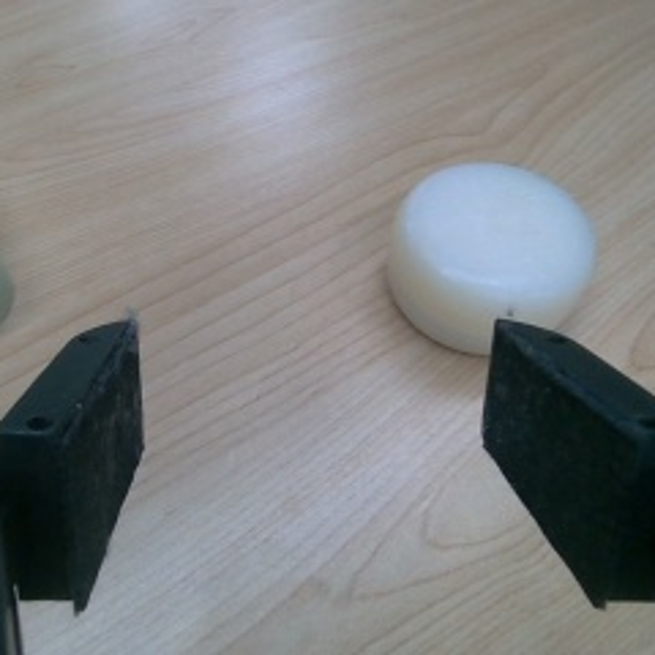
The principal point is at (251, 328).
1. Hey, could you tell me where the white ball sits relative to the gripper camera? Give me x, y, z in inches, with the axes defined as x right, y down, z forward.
(3.1, -1.1, 7.5)
